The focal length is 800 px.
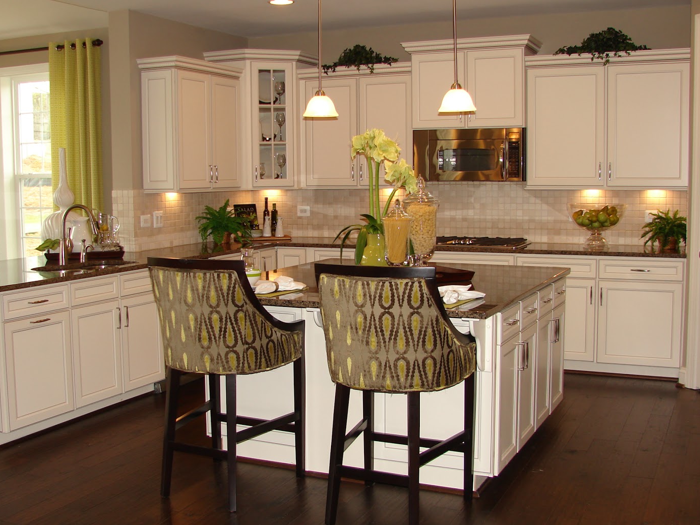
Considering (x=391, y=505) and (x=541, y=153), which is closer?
(x=391, y=505)

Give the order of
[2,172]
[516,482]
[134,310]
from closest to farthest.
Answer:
[516,482] → [134,310] → [2,172]

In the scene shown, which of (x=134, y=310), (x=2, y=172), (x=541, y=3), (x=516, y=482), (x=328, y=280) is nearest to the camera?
(x=328, y=280)

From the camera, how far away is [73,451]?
4.10m

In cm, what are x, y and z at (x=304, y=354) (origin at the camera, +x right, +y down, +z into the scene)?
(-21, 43, 366)

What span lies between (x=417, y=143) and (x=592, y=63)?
1401 mm

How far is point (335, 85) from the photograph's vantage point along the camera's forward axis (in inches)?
257

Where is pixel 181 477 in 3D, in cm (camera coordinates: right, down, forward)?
(-79, 101, 372)

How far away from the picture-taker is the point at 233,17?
6.18 meters

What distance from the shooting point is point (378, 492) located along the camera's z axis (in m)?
3.54

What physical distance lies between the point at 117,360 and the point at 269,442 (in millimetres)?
1415

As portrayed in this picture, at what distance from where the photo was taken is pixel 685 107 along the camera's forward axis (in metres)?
5.66

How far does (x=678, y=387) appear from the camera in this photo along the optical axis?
17.7 ft

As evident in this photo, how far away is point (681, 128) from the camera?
567 centimetres

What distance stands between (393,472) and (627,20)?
13.7 feet

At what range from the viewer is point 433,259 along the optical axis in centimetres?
600

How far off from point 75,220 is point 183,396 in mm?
1356

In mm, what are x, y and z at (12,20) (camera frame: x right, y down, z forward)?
(-2779, -1999, 6543)

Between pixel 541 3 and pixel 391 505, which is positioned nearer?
pixel 391 505

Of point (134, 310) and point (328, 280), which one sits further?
point (134, 310)

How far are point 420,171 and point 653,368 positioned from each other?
7.37 feet

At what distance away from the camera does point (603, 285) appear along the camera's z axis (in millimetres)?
5652

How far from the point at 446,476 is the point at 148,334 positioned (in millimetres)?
2351
